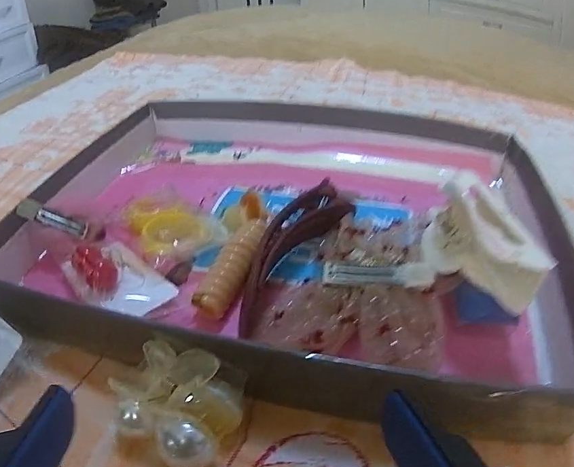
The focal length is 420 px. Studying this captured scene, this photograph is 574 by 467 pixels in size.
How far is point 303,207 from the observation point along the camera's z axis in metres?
0.220

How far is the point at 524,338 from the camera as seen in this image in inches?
6.92

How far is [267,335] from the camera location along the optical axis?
0.166m

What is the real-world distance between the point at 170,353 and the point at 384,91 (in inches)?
15.64

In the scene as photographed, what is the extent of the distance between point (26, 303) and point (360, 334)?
0.145m

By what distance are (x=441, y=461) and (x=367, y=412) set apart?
7.1cm

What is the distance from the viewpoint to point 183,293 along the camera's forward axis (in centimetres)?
20.0

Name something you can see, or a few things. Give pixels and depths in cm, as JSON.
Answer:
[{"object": "shallow cardboard box", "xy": [565, 256], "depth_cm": 18.0}]

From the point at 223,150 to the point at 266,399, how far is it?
0.225 m

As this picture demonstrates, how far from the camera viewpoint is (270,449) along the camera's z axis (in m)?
0.138

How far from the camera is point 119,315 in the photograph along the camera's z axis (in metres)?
0.143

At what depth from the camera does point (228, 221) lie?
232 mm

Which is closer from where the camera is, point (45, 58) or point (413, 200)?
point (413, 200)

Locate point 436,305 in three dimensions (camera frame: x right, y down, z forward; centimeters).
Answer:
(5.8, 2.6, 15.3)

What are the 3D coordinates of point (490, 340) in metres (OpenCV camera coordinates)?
(0.097, 0.047, 0.175)

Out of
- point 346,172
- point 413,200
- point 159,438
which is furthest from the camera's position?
point 346,172

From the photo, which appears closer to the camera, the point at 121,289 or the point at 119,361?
the point at 119,361

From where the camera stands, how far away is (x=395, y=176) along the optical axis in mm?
293
